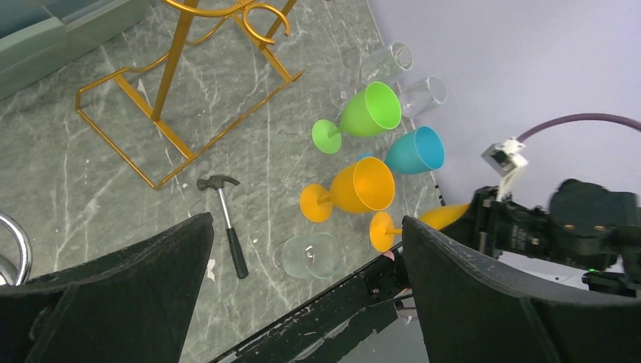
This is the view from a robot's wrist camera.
Tell me the along-axis distance from the gripper's tips to the small hammer at pixel (x=217, y=181). No need to be exact.
Answer: 246 millimeters
Relative to the gripper, how far over to the left or right is the small hammer at pixel (x=217, y=181)? No need to be exact.
Answer: left: 158 millimeters
